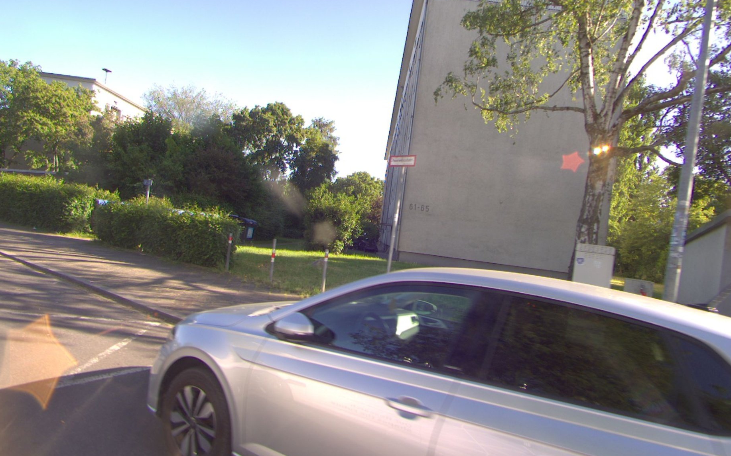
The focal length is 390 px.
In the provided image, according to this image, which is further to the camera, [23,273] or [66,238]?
[66,238]

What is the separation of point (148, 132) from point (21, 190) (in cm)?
873

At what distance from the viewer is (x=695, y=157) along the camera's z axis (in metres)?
4.91

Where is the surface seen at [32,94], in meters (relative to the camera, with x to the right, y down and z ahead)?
(-33.60, -13.02, 40.55)

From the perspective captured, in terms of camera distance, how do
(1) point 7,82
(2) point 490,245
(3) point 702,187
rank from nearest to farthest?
(3) point 702,187, (2) point 490,245, (1) point 7,82

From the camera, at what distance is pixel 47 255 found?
9957 mm

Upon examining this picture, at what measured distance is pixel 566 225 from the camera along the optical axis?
20346 mm

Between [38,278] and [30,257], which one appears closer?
[38,278]

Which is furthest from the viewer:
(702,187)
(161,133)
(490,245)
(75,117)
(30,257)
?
(75,117)

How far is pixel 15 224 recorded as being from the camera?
17.1 m

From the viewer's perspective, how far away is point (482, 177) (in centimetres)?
2046

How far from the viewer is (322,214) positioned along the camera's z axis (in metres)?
19.8

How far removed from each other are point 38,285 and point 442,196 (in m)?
16.9

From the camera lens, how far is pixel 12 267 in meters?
8.57

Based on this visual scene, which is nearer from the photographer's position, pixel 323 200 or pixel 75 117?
pixel 323 200

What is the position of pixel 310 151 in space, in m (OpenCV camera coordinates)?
(-7.03, -9.36, 50.43)

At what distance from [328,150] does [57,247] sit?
4192 centimetres

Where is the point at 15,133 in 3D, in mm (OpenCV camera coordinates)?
(-41196, -10678, 47154)

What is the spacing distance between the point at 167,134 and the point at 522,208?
21433mm

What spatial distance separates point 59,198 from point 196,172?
24.4 ft

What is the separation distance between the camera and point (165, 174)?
21376 millimetres

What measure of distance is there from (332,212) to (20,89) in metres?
47.6

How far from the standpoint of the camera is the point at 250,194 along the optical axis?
2557 cm
